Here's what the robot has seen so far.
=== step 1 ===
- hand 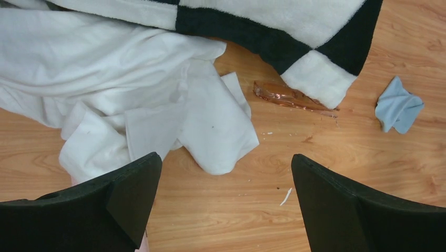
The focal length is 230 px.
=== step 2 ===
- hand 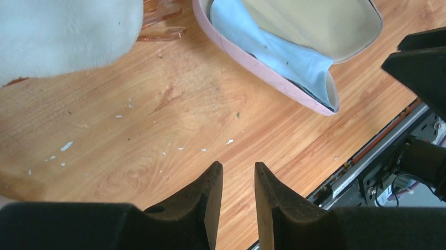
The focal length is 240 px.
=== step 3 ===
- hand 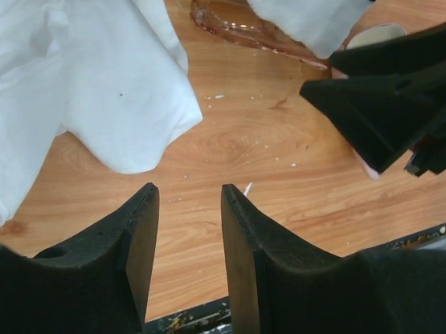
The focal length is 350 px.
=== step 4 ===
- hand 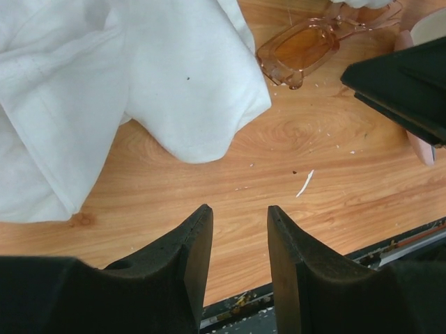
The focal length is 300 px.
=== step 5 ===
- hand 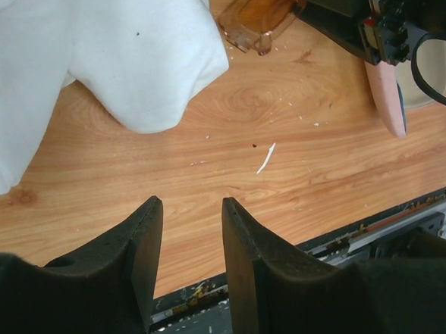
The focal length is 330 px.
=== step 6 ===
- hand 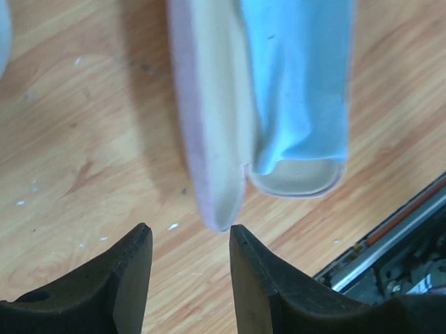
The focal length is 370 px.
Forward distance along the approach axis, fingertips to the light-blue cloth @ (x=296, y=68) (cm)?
11 cm
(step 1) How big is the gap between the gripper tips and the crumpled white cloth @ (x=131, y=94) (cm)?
14 cm
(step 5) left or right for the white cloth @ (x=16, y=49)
Left
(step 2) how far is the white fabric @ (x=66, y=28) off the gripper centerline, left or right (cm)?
Left by 6 cm
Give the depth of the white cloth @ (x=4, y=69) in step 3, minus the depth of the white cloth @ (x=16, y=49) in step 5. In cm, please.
4 cm
